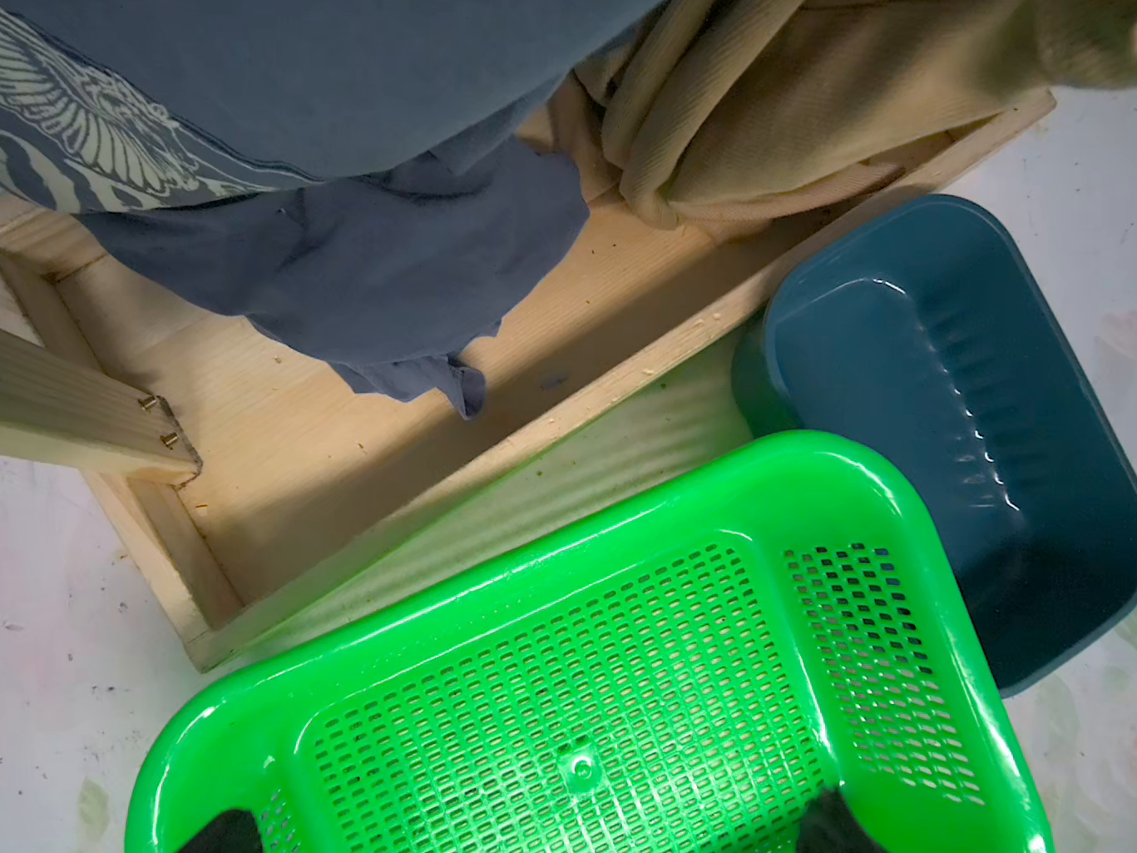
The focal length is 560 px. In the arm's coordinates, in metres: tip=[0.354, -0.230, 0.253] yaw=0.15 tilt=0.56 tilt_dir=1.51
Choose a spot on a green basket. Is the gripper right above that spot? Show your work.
Green basket: pixel (528, 767)
Spot straight below the gripper: (472, 621)
Error right in the image ≈ 0.034 m
Error up in the image ≈ -0.079 m
Image right, in the arm's axes = (cos(yaw), sin(yaw)) = (cos(0.15), sin(0.15)) = (0.989, 0.149)
Image up, in the arm's axes = (-sin(yaw), cos(yaw)) = (-0.149, 0.989)
Move = error right · image right + error up · image up = 0.034 · (0.989, 0.149) + (-0.079) · (-0.149, 0.989) = (0.045, -0.073) m
New position = tip + move = (0.354, -0.230) + (0.045, -0.073) = (0.399, -0.303) m
Distance to move = √(0.045² + (-0.073)²) = 0.086 m
Lined up (within 0.02 m)? 0.086 ≥ 0.02, so no
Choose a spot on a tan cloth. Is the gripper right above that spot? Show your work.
Tan cloth: pixel (794, 67)
Spot straight below the gripper: (472, 621)
Error right in the image ≈ 0.126 m
Error up in the image ≈ 0.227 m
Image right, in the arm's axes = (cos(yaw), sin(yaw)) = (cos(0.15), sin(0.15)) = (0.989, 0.149)
Image up, in the arm's axes = (-sin(yaw), cos(yaw)) = (-0.149, 0.989)
Move = error right · image right + error up · image up = 0.126 · (0.989, 0.149) + 0.227 · (-0.149, 0.989) = (0.091, 0.243) m
New position = tip + move = (0.354, -0.230) + (0.091, 0.243) = (0.445, 0.013) m
Distance to move = √(0.091² + 0.243²) = 0.259 m
Lined up (within 0.02 m)? 0.259 ≥ 0.02, so no
